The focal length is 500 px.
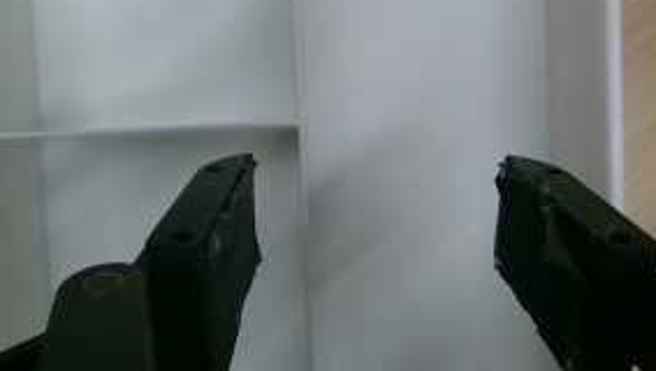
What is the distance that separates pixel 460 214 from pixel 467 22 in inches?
2.26

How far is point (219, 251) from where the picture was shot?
79mm

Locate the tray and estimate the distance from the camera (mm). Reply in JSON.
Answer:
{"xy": [425, 31], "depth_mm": 147}

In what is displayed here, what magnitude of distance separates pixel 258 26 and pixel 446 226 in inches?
3.18

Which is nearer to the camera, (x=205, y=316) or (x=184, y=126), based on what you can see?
(x=205, y=316)

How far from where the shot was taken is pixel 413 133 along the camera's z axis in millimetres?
149

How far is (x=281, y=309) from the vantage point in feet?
0.495

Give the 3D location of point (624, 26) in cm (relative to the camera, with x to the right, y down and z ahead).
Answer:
(9.0, -4.8, 14.9)

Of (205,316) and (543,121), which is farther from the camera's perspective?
(543,121)

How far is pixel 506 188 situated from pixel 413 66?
0.207 feet

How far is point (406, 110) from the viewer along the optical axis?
14.8 cm

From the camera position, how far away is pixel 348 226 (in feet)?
0.493

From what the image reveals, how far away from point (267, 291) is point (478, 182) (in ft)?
0.233

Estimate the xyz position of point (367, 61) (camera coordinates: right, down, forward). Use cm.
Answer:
(1.2, -3.7, 14.7)

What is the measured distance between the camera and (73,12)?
14.3 cm

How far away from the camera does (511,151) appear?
151 millimetres

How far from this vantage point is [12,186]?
0.433 ft
